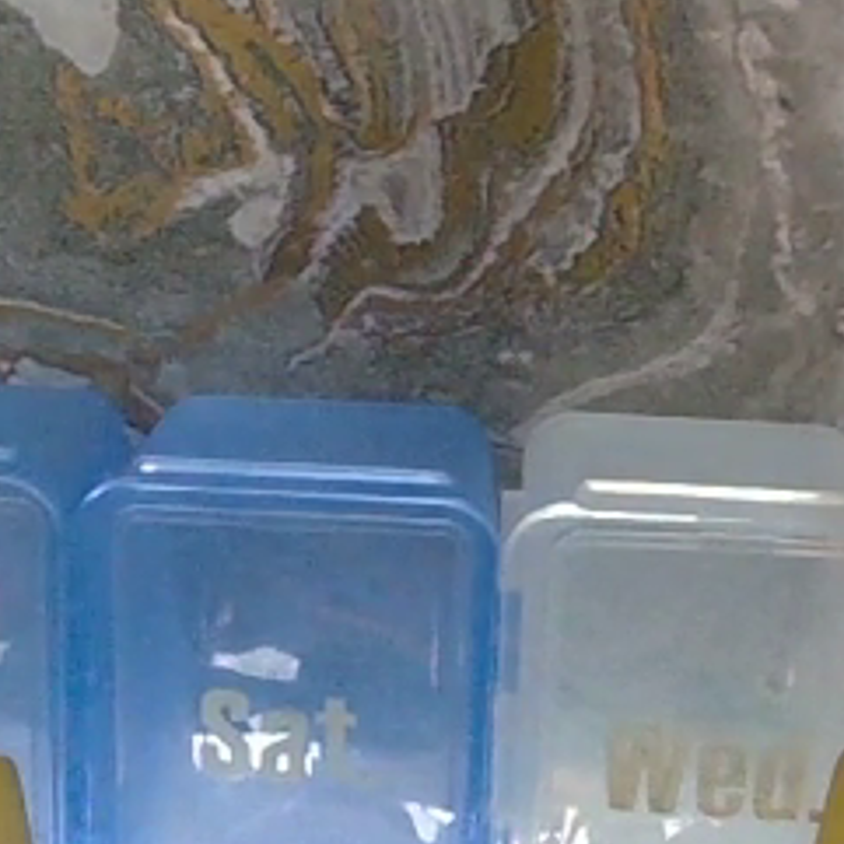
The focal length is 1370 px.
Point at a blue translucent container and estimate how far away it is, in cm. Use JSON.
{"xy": [288, 565], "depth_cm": 9.0}
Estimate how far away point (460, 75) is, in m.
0.10
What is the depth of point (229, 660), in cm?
9.1
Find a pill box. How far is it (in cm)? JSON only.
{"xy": [723, 593], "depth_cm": 9.0}
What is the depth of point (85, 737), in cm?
9.3
